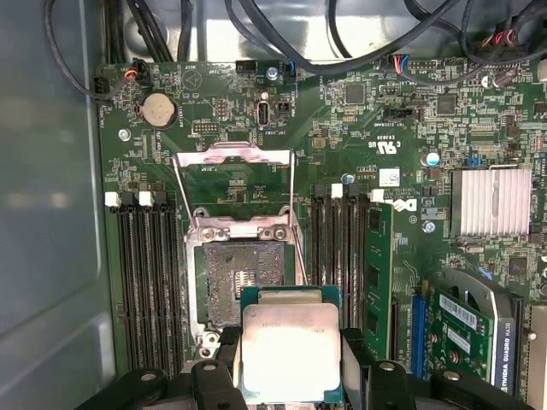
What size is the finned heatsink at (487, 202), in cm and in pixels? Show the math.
True size ≈ 4.6 cm
Endpoints: (452, 202), (529, 202)
Size in the image = 529 − 452 = 77 px
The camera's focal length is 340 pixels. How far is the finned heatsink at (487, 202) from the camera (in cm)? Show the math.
Distance = focal length × true size ÷ size in the image = 340 × 4.6 ÷ 77 = 20.3 cm
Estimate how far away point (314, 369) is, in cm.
14.2
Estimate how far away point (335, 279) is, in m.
0.221
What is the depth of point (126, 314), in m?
0.223
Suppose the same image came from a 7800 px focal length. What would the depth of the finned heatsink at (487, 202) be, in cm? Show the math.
Distance = focal length × true size ÷ size in the image = 7800 × 4.6 ÷ 77 = 466.0 cm
